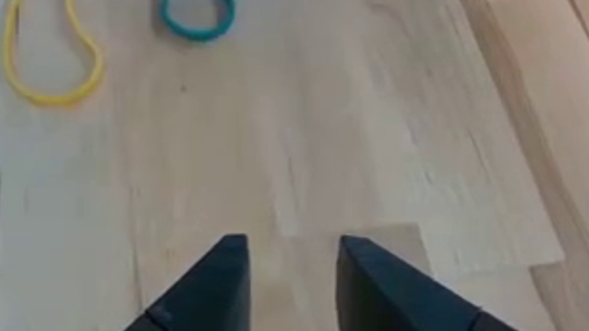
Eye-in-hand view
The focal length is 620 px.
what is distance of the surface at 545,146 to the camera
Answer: That's 0.220 m.
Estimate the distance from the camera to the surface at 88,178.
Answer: Its depth is about 0.194 m.
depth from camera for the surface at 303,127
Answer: The surface at 303,127 sits about 0.212 m away.
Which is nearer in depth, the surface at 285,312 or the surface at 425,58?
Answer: The surface at 285,312 sits closer.
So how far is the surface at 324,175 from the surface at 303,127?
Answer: The distance is about 0.019 m.
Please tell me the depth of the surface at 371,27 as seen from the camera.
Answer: 0.235 m.
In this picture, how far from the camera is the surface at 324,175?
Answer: 0.205 m from the camera.
